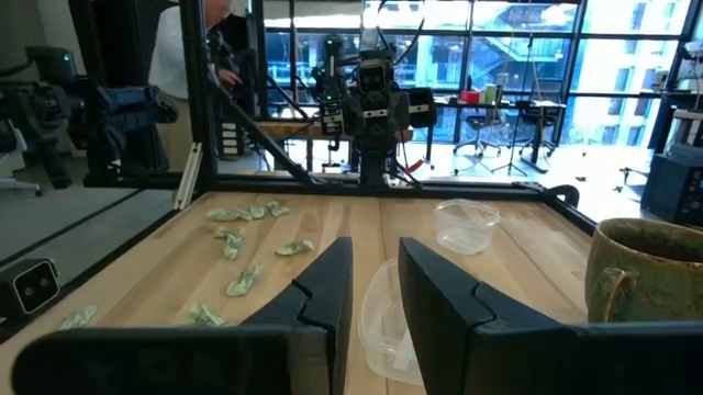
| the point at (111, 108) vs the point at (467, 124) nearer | The point at (111, 108). |
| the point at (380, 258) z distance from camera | 513 mm. |
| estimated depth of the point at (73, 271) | 455 mm. |
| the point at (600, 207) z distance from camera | 2957 mm. |
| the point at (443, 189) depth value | 772 mm. |
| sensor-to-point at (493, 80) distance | 4020 mm. |
